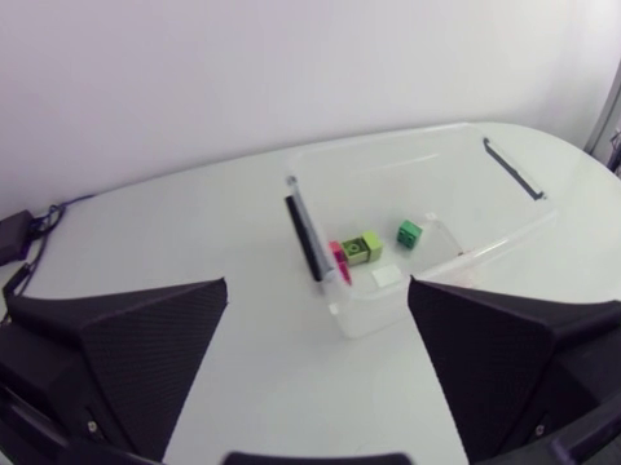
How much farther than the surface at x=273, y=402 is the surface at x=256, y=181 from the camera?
Relative to the camera, the surface at x=256, y=181 is deeper than the surface at x=273, y=402 by 0.241 m.
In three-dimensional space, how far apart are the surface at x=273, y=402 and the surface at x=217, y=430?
The distance of the surface at x=273, y=402 from the surface at x=217, y=430 is about 0.080 m.
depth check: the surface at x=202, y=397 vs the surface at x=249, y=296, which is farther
Depth comparison of the surface at x=202, y=397 and the surface at x=249, y=296: the farther is the surface at x=249, y=296.
